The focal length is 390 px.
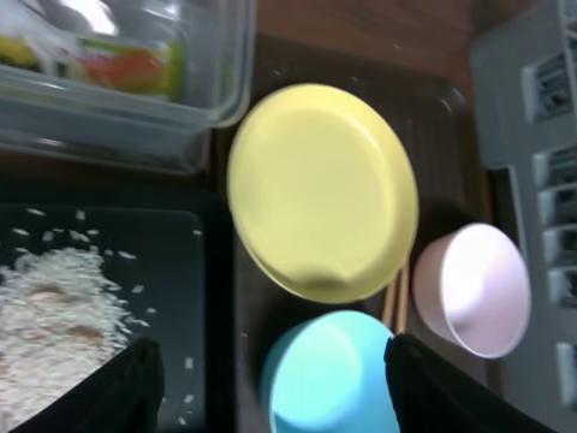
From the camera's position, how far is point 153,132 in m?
0.236

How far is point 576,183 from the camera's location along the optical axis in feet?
1.242

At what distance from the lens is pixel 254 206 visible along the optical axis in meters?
0.313

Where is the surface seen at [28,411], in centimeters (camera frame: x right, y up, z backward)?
(-15.5, -11.7, -22.3)

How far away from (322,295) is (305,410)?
0.091 metres

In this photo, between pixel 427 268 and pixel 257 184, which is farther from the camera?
pixel 427 268

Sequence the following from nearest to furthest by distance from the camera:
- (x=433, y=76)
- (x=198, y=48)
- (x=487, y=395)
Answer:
(x=487, y=395) → (x=198, y=48) → (x=433, y=76)

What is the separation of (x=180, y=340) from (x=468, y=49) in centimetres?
46.2

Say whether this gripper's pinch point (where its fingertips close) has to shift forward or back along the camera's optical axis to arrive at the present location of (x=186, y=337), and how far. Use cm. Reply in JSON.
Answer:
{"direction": "forward", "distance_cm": 18.1}

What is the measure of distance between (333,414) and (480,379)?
0.182m

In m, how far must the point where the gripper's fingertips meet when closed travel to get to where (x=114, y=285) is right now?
0.198

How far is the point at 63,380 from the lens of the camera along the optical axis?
0.766 feet

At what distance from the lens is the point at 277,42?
347mm

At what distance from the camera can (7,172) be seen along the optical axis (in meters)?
0.236

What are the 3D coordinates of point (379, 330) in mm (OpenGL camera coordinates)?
(70, -89, -307)

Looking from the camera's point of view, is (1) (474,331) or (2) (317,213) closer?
(2) (317,213)

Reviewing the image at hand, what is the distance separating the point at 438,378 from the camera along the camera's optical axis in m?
0.070

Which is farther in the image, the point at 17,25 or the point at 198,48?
the point at 198,48

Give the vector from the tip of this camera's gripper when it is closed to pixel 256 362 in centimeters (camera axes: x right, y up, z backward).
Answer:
(-1.9, -7.8, -20.3)

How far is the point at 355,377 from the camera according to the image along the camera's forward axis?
12.90 inches

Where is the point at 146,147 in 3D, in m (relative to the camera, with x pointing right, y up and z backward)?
(-0.100, 0.049, -0.270)

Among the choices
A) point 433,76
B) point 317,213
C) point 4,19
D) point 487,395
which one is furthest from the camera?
point 433,76

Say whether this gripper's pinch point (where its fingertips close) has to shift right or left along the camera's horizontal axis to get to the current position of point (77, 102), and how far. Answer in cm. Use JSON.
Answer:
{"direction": "left", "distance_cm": 9.5}

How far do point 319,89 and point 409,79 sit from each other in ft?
0.444

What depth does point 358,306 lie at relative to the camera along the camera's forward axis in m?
0.350

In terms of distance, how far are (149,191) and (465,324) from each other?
1.062ft

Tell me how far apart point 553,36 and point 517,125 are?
9.0cm
